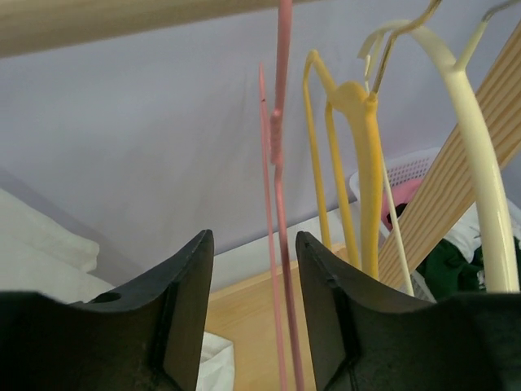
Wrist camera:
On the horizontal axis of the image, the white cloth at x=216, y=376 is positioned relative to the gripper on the left.
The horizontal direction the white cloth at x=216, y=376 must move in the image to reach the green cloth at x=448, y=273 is right.
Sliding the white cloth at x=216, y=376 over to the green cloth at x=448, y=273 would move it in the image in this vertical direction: up.
